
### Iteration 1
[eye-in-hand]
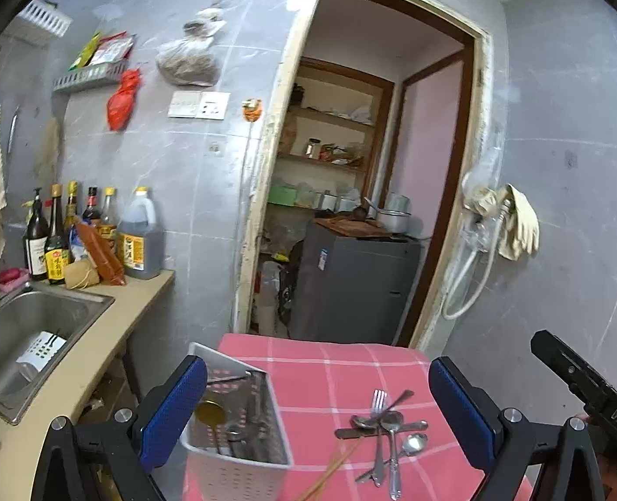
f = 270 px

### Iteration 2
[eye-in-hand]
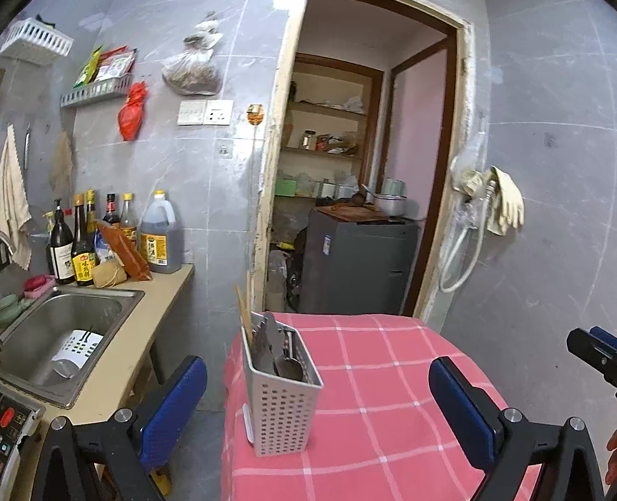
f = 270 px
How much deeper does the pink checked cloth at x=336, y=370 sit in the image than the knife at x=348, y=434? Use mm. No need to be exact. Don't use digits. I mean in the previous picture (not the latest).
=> one hundred twenty-four millimetres
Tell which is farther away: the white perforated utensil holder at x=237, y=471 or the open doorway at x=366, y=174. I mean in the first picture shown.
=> the open doorway
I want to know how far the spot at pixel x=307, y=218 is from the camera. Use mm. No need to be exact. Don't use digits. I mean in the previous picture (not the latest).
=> two thousand eighty-five millimetres
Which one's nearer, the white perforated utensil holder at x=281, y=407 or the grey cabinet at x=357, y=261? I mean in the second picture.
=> the white perforated utensil holder
